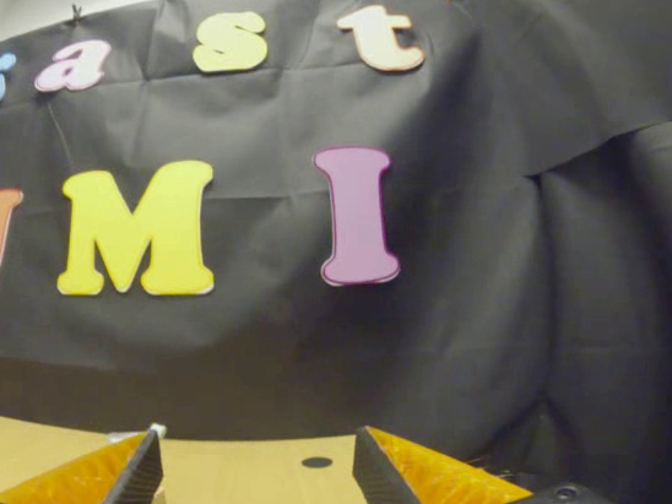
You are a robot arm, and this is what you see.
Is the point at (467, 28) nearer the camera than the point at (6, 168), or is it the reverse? point at (6, 168)
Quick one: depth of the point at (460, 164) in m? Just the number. 0.822
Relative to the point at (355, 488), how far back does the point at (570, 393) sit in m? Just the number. 0.146
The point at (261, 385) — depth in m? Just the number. 0.704
